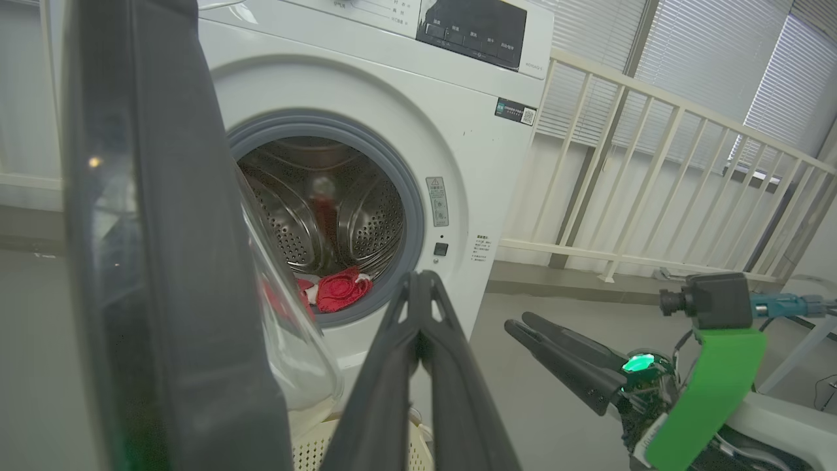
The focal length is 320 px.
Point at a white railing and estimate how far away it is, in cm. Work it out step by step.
Location: (728, 210)
Endpoints: (644, 265), (697, 104)
Apparent size = √((697 − 644)² + (265 − 104)²) = 169 px
Actual size ≈ 79.8 cm
Distance from the camera = focal length × actual size ÷ apparent size = 320 × 79.8 ÷ 169 = 151.1 cm
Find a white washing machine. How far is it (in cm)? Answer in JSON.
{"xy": [399, 79], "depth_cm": 41.8}
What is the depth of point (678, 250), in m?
1.671
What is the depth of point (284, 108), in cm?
40.8
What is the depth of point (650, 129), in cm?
138.7
